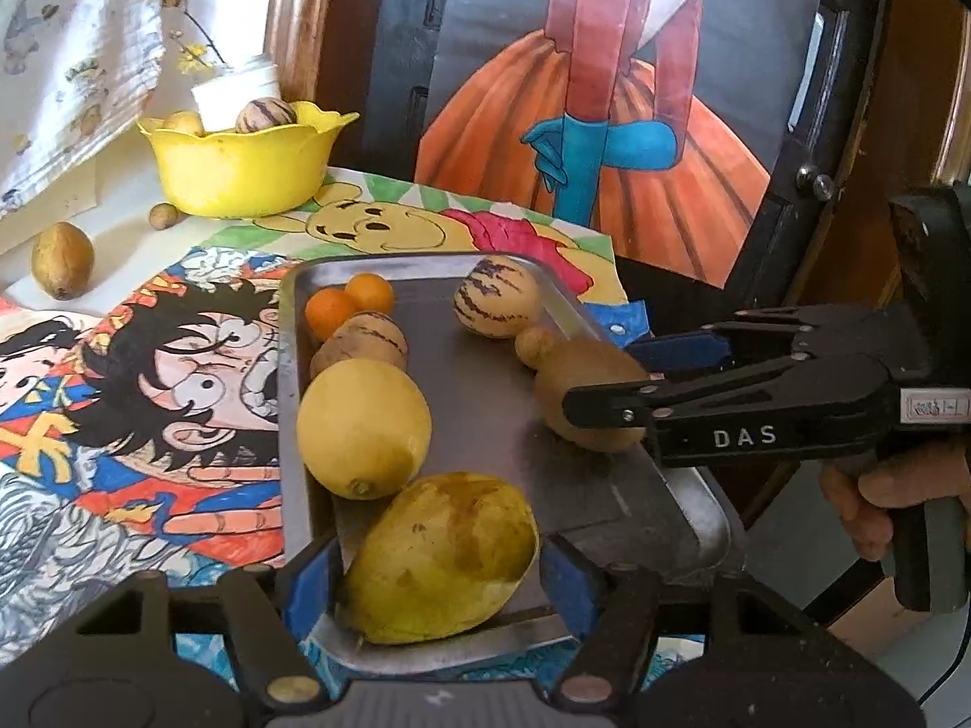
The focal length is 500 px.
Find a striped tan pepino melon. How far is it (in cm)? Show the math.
Position in the image: (362, 344)
Edges: (319, 346), (405, 338)
Span in pixels = √((405 - 319)² + (346 - 338)²) = 86 px
Real span ≈ 4.2 cm
Distance from the camera = focal length · real span / span in pixels = 500 · 4.2 / 86 = 24.4 cm
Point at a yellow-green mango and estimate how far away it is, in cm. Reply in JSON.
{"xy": [443, 556], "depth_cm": 13.9}
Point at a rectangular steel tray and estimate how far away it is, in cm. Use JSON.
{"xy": [691, 502], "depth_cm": 22.5}
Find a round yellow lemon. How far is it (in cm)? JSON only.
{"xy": [364, 428], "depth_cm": 18.3}
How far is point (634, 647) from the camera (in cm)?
6.8
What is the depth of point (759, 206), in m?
0.684
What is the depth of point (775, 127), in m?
0.584
